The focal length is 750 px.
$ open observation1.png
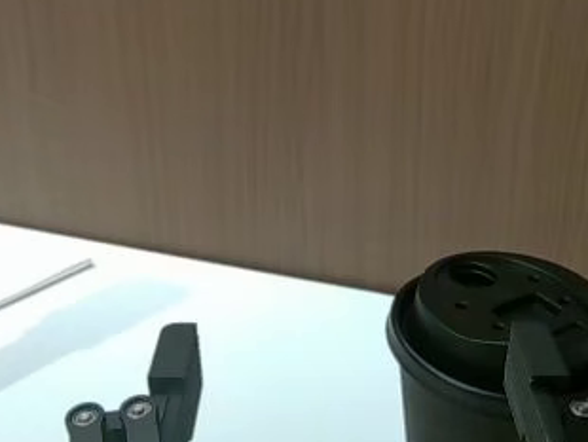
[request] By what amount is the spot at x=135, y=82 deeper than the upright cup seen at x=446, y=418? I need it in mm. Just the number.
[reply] 224
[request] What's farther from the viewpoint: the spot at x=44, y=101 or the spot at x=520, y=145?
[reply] spot at x=44, y=101
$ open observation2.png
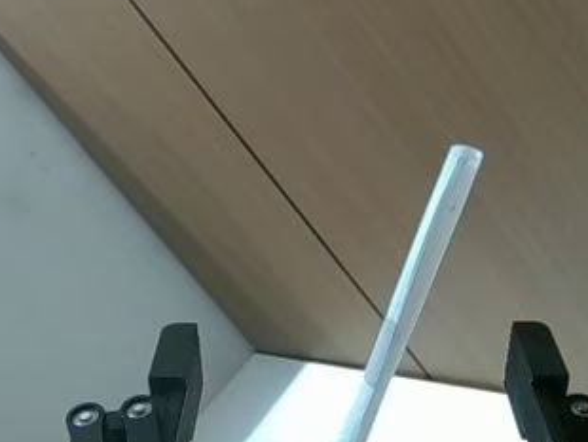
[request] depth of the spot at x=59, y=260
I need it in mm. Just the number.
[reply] 871
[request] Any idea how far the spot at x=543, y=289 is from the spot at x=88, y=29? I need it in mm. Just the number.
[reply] 441
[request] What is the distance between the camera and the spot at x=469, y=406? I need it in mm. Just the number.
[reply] 635
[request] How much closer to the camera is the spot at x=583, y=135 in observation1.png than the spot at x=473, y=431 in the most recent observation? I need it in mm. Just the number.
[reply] 202
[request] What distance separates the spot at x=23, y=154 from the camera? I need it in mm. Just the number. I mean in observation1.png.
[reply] 548
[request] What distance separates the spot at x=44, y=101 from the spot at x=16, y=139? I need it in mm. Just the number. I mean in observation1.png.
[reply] 44
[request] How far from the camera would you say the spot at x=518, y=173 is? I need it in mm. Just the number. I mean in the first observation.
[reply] 428
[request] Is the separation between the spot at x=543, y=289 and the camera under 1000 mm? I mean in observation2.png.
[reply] yes
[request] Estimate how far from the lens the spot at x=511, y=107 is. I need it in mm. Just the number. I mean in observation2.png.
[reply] 392
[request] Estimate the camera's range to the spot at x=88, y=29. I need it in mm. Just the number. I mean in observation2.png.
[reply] 657
